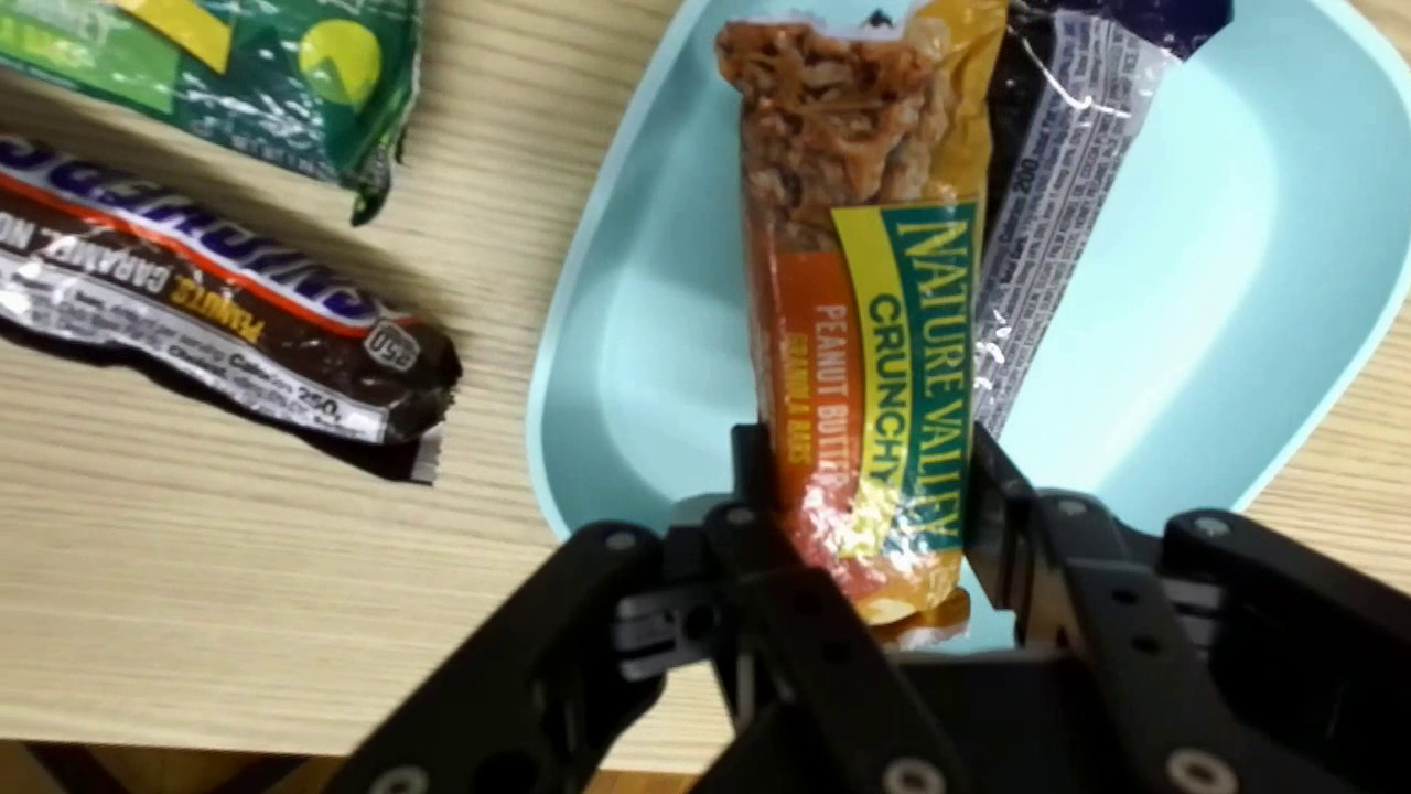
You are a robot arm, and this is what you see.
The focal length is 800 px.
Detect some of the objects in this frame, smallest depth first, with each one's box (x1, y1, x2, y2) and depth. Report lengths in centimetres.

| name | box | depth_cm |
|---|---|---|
| green snack bag | [0, 0, 422, 225] | 14.2 |
| brown snickers bar | [0, 135, 462, 483] | 15.6 |
| light blue tray | [527, 0, 1411, 537] | 20.8 |

